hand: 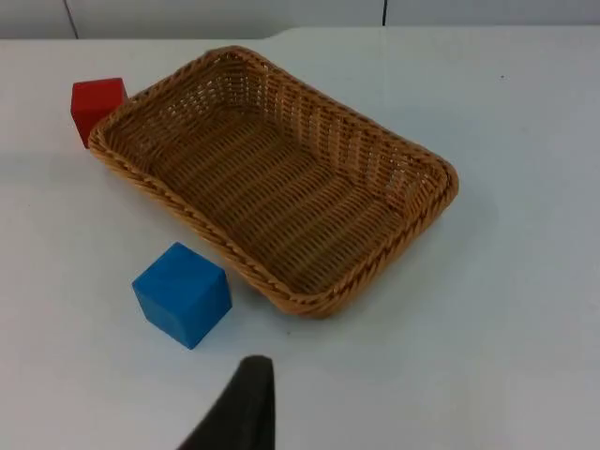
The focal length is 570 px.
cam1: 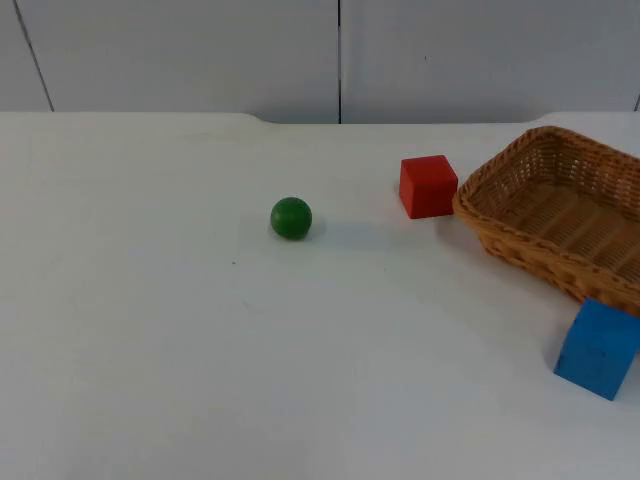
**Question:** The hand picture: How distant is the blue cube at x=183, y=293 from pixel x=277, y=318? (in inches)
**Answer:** 3

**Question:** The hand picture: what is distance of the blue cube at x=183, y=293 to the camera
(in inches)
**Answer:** 16

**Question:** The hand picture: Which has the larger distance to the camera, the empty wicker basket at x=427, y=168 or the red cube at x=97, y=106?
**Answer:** red cube

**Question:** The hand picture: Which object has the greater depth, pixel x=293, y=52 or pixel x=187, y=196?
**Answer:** pixel x=293, y=52

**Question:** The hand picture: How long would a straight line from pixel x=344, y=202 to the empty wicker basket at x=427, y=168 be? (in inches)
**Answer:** 3

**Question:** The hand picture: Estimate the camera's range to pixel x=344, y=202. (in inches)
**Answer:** 20

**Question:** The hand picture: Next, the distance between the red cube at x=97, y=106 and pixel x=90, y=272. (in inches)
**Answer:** 7

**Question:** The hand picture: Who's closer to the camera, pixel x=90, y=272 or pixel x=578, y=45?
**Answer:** pixel x=90, y=272

